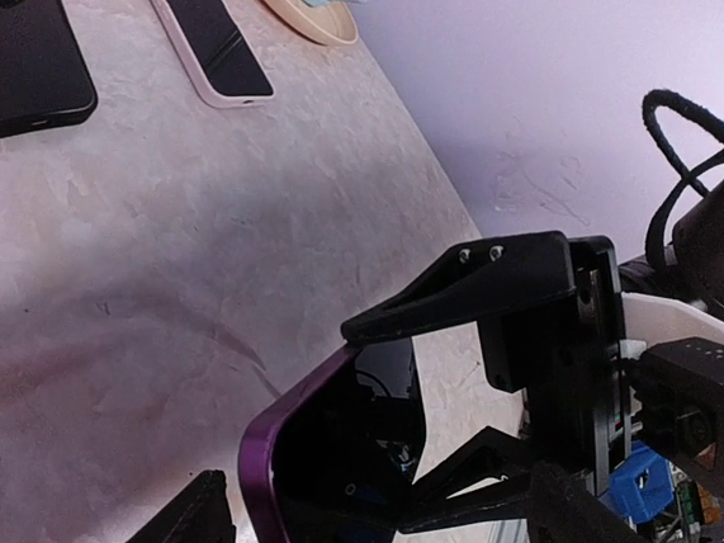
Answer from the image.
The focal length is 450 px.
> Range to the pink-rimmed handset at x=206, y=29?
about 289 millimetres
> What distance is the phone at x=329, y=473 from the camera at?
about 111 millimetres
> In terms of distance from the camera, does point x=576, y=32 exceed point x=58, y=43? Return a boolean.
true
> How do point x=91, y=174 and point x=315, y=282 compare, which is closer to the camera?
point x=91, y=174
> Depth-wise, which is further back, point x=332, y=81 or point x=550, y=3?
point x=550, y=3
> Please compute the straight-line distance between the phone at x=329, y=473 and the pink-rimmed handset at x=206, y=29.
about 314 millimetres
